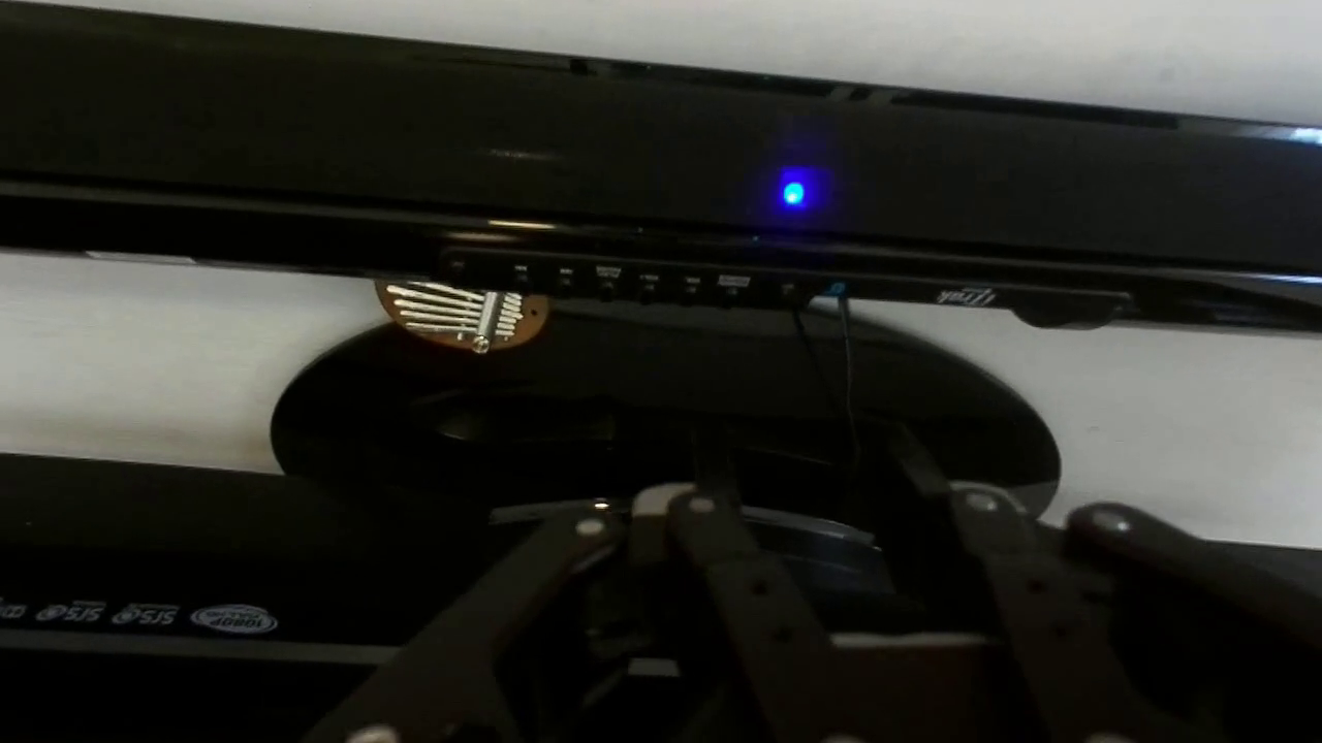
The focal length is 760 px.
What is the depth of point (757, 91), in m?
0.248
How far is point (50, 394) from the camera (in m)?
0.358
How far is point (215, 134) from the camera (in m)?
0.216
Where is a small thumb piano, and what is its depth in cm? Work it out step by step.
Location: (465, 314)
Edge pixels: (385, 308), (541, 328)
Span in pixels = √((541 - 385)² + (328 - 308)²) = 157 px
Actual span ≈ 6.3 cm
Distance from the camera = focal length · actual span / span in pixels = 760 · 6.3 / 157 = 30.5 cm
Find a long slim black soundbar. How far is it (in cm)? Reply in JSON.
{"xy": [360, 134], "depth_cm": 22.2}
